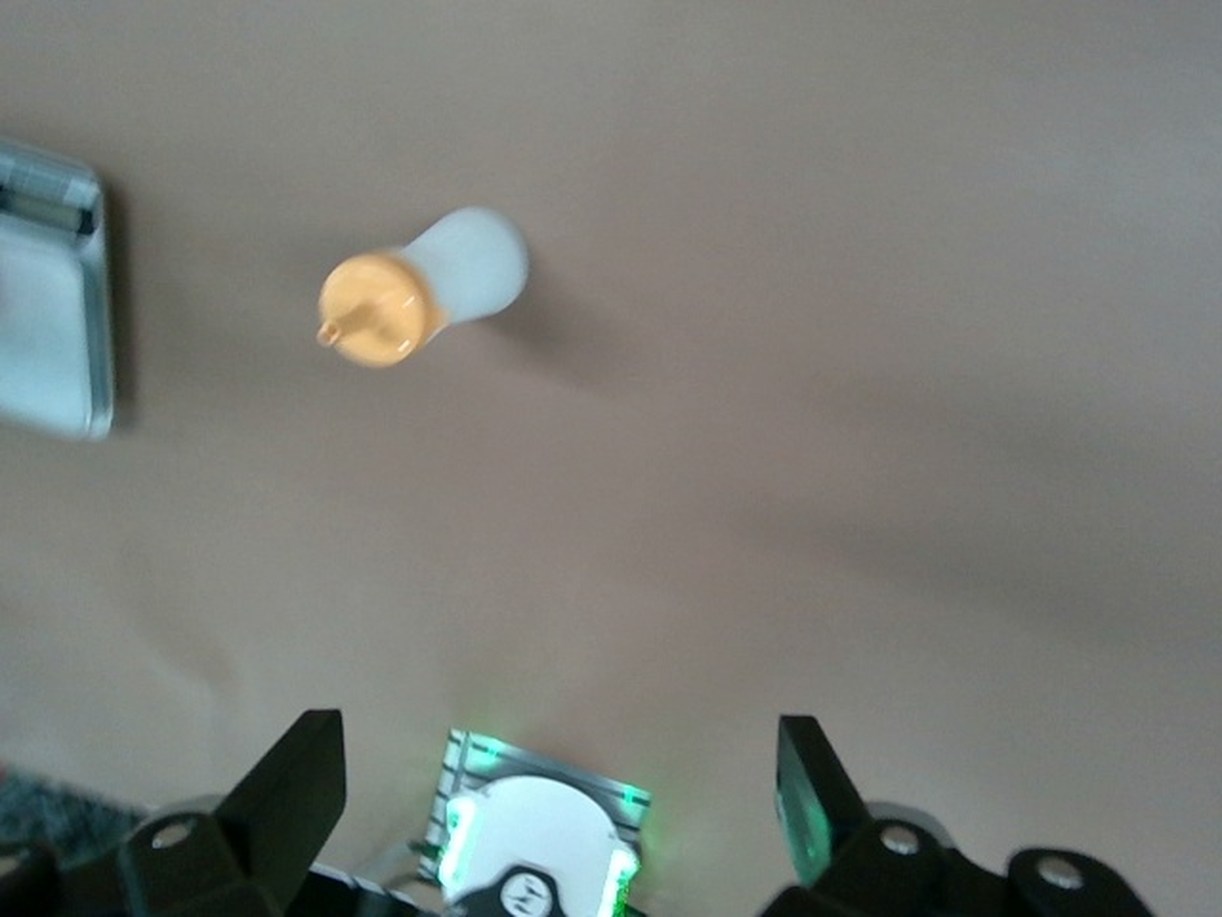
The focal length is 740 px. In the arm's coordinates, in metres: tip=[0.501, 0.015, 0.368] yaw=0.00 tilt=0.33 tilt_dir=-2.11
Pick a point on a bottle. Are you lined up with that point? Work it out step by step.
Bottle: at (388, 300)
Spot straight below the gripper: (686, 340)
Error right in the picture: about -0.132 m
Error up in the picture: about 0.055 m
Picture right, in the arm's axes = (cos(yaw), sin(yaw)) = (cos(0.00), sin(0.00)) = (1.000, 0.000)
Picture up, in the arm's axes = (-sin(yaw), cos(yaw)) = (0.000, 1.000)
Move = error right * picture right + error up * picture up = -0.132 * (1.000, 0.000) + 0.055 * (0.000, 1.000) = (-0.132, 0.055) m
Target = tip + move = (0.501, 0.015) + (-0.132, 0.055) = (0.369, 0.070) m
Length of the move = sqrt((-0.132)^2 + 0.055^2) = 0.143 m
Lined up (within 0.02 m)? 0.143 >= 0.02, so no
